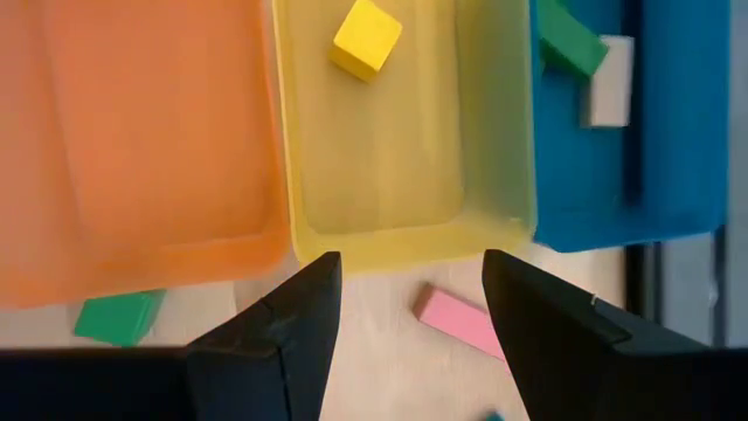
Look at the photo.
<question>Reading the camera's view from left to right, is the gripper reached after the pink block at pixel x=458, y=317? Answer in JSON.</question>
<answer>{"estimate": "no"}</answer>
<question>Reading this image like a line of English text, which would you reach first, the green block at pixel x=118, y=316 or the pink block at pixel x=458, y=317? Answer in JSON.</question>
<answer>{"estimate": "the green block"}</answer>
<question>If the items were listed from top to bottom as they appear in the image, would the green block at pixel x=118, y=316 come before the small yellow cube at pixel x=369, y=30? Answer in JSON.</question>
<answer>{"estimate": "no"}</answer>
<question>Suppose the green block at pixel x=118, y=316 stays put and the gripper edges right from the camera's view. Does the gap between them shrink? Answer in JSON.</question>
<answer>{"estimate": "no"}</answer>
